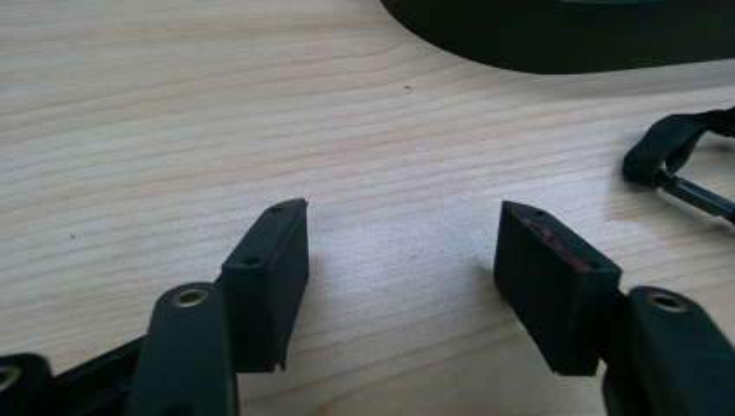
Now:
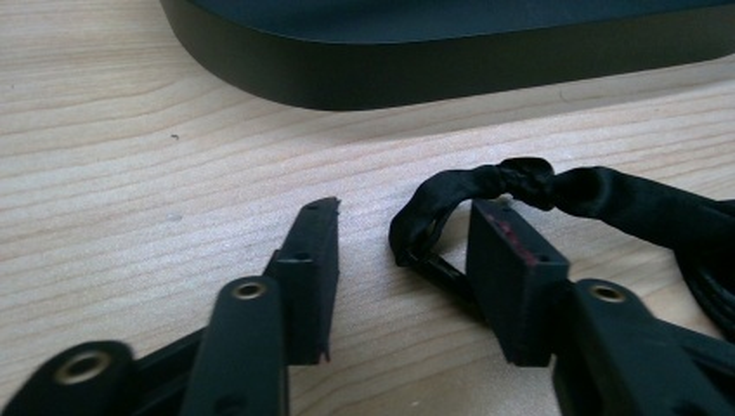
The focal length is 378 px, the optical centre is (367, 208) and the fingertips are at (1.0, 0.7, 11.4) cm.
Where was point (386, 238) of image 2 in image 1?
[612, 175]
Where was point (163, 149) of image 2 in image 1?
[401, 97]
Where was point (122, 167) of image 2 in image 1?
[369, 109]
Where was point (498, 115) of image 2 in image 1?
[695, 82]
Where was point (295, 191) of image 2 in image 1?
[523, 134]
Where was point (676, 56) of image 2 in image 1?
out of view
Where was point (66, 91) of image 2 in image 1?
[311, 51]
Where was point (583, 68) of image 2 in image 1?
out of view
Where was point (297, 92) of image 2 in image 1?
[514, 54]
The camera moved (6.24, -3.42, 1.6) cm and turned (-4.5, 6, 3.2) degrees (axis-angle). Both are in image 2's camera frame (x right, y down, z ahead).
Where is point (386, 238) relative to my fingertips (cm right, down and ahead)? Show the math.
In image 1: (612, 175)
Lens distortion: small
Corrected for the turn = (612, 175) rotated by (4.5, -6, -3.2) degrees = (559, 136)
Shift in x = 559 - 386 = 173 px
Pixels from centre = 559 - 367 = 192 px
Depth = (focal length * move right - pixels from centre * move ahead) / shift = (378 * 6.24 - 192 * 1.6) / 173 = (2358.72 - 307.2) / 173 = 2051.52 / 173 = 11.9 cm
Right of the camera = (x - centre x) * depth / focal length = (386 - 367) * 11.9 / 378 = 0.6 cm
Down from the camera = (y - centre y) * depth / focal length = (238 - 208) * 11.9 / 378 = 0.9 cm
Offset = (right, down, depth) - fingertips = (0.6, 0.9, 11.9) - (1.0, 0.7, 11.4) = (-0.4, 0.2, 0.5) cm
If I closed now, would that point be between the fingertips? yes
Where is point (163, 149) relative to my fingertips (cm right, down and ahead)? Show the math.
In image 1: (401, 97)
Lens distortion: small
Corrected for the turn = (401, 97) rotated by (4.5, -6, -3.2) degrees = (354, 64)
Shift in x = 354 - 163 = 191 px
Pixels from centre = 354 - 367 = -13 px
Depth = (focal length * move right - pixels from centre * move ahead) / shift = (378 * 6.24 - (-13) * 1.6) / 191 = (2358.72 - (-20.8)) / 191 = 2379.52 / 191 = 12.5 cm
Right of the camera = (x - centre x) * depth / focal length = (163 - 367) * 12.5 / 378 = -6.7 cm
Down from the camera = (y - centre y) * depth / focal length = (149 - 208) * 12.5 / 378 = -2.0 cm
Offset = (right, down, depth) - fingertips = (-6.7, -2.0, 12.5) - (1.0, 0.7, 11.4) = (-7.7, -2.7, 1.1) cm
If I closed now, would that point be between the fingertips? no
